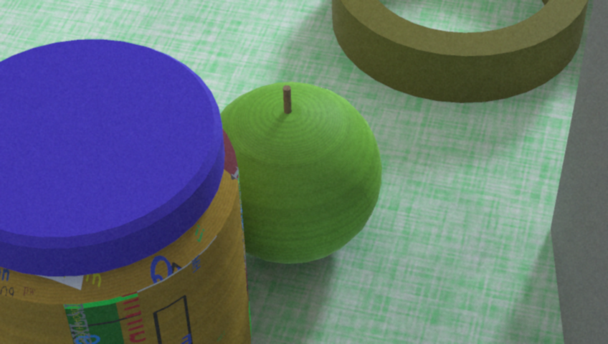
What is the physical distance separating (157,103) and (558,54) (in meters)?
0.20

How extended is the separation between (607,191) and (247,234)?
0.12 metres

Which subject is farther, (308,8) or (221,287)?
(308,8)

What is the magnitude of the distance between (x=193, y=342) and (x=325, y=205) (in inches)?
2.69

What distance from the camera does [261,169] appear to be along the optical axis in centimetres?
39.0

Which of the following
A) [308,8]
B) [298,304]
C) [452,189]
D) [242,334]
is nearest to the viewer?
[242,334]

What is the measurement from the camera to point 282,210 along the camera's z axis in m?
0.39

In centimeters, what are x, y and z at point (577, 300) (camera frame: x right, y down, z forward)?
(8.3, 3.9, 38.1)

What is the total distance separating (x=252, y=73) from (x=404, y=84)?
0.06 m

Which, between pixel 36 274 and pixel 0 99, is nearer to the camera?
pixel 36 274

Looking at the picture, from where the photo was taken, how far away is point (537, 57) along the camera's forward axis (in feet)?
1.55

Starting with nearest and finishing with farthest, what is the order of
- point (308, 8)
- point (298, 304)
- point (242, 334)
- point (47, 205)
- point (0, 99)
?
point (47, 205)
point (0, 99)
point (242, 334)
point (298, 304)
point (308, 8)

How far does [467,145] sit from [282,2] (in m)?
0.11

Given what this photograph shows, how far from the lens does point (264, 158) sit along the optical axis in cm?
39.0

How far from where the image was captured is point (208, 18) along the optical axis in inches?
20.42

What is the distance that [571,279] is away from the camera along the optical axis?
39.3 cm

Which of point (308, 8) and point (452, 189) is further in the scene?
point (308, 8)

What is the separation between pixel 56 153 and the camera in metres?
0.33

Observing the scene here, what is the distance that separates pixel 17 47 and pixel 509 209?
21.0 cm

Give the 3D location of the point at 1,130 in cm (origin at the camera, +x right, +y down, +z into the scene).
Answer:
(-8.1, -1.1, 33.3)

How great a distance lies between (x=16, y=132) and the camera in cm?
33.2

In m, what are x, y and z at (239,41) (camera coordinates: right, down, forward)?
(-0.026, -0.053, 0.509)

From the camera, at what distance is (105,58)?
1.154 ft
